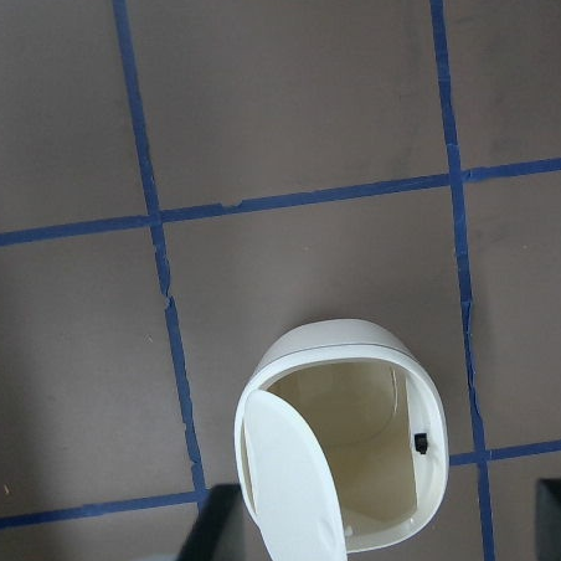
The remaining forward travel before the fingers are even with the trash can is 31.1 cm.
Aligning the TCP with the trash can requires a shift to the left.
